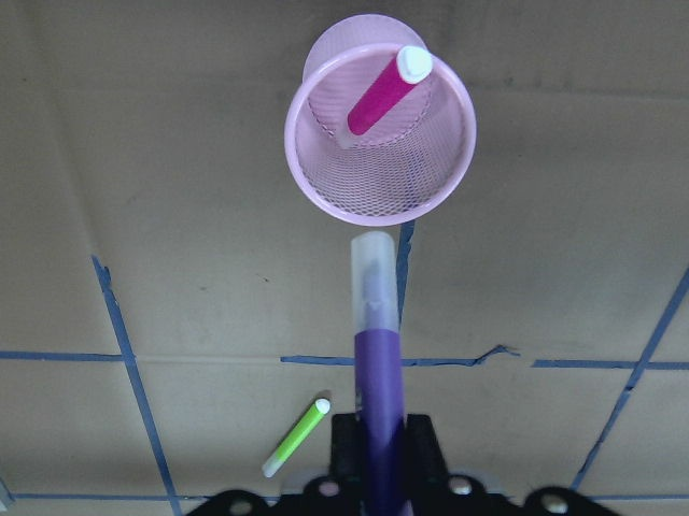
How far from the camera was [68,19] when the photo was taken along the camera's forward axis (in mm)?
289

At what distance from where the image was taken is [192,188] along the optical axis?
354mm

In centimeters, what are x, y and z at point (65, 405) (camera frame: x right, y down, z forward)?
(-28.0, 14.7, 49.0)

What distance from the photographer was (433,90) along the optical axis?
0.907 feet

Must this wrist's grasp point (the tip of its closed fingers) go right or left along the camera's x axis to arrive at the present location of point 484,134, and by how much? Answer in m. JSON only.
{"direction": "right", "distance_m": 0.080}

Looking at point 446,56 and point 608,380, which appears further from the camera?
point 608,380

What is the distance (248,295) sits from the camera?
16.25 inches

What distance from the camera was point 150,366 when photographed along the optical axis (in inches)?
18.04

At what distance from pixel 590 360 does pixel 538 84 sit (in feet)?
0.912

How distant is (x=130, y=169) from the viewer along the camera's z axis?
0.345 metres

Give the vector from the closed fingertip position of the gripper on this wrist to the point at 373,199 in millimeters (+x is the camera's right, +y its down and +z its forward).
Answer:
(1, -91, 114)

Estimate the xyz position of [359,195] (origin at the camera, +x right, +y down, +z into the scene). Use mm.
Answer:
(6, -35, 277)

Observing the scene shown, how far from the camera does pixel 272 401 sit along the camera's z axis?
49.2 centimetres

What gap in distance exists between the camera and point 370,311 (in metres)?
0.161

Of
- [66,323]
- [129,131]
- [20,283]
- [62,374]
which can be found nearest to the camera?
[129,131]

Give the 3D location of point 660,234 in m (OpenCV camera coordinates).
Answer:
(0.242, -0.018, 0.386)

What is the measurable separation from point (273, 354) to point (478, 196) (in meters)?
0.229

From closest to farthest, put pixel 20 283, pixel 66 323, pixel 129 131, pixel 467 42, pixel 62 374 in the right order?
pixel 467 42, pixel 129 131, pixel 20 283, pixel 66 323, pixel 62 374

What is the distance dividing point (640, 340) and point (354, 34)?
38.4 cm

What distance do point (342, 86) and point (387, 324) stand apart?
0.655 ft

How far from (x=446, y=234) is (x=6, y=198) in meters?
0.322

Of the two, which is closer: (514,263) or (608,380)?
(514,263)

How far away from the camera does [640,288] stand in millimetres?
417

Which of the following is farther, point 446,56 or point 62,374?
point 62,374

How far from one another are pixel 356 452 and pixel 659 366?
455 millimetres

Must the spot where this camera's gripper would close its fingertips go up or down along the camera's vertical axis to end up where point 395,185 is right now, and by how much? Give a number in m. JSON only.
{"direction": "up", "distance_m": 0.100}

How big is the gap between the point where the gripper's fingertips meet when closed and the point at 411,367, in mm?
314
